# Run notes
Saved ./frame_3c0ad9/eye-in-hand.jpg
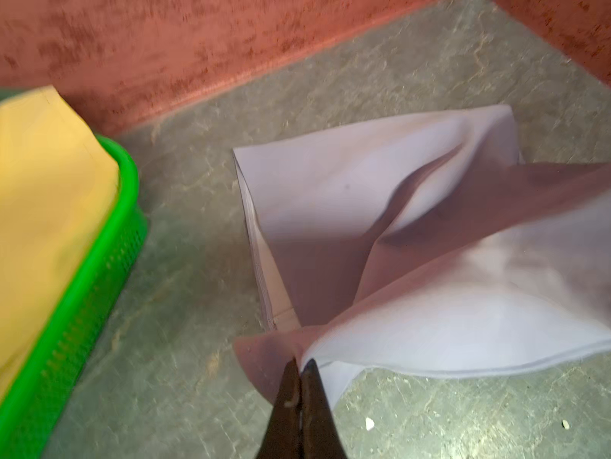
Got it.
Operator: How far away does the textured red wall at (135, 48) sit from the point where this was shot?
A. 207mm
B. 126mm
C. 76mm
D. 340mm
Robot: D
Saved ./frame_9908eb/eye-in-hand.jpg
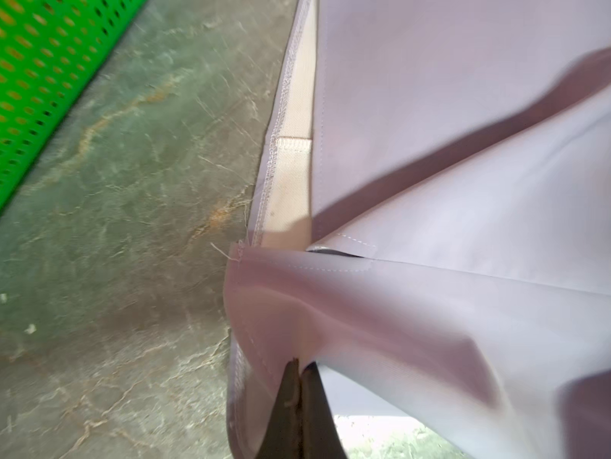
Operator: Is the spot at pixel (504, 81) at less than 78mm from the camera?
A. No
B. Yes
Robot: A
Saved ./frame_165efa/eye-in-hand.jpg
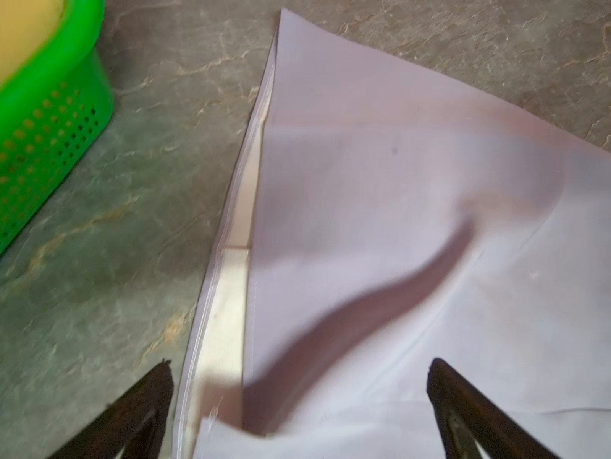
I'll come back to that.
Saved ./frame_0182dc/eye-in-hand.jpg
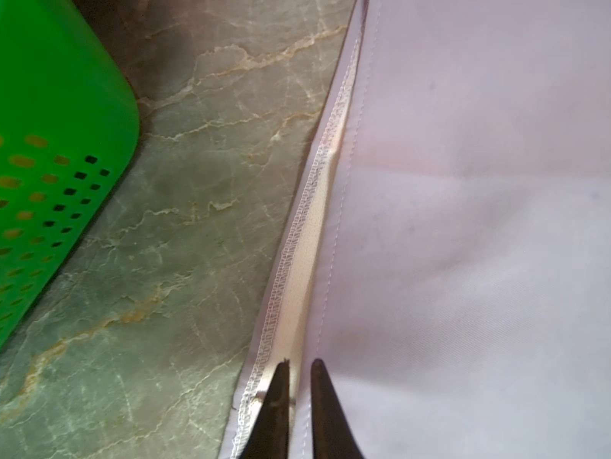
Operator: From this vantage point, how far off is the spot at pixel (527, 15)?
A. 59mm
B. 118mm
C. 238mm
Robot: B
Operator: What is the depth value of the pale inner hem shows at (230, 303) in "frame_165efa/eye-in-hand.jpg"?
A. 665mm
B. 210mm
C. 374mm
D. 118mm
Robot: B
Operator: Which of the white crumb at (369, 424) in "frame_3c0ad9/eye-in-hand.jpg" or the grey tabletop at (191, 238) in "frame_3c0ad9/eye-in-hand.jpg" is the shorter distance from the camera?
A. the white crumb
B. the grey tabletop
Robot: A
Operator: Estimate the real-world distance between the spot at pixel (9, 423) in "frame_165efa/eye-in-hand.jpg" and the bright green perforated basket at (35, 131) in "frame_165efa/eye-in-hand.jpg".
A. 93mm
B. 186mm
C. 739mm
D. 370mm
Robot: B
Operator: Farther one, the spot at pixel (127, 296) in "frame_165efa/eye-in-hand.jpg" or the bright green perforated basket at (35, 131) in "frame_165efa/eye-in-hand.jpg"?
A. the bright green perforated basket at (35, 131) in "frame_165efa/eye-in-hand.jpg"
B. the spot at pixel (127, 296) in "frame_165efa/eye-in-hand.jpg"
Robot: B
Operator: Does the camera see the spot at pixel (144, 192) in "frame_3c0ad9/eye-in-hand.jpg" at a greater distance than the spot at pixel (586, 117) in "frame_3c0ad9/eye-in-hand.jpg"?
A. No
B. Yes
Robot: A
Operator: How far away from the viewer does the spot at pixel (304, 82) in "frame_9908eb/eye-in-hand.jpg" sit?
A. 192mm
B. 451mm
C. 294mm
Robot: A
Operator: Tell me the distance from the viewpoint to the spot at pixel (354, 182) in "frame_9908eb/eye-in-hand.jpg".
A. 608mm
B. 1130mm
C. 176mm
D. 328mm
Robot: C
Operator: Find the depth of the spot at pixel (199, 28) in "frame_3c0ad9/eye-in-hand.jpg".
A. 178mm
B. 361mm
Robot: B
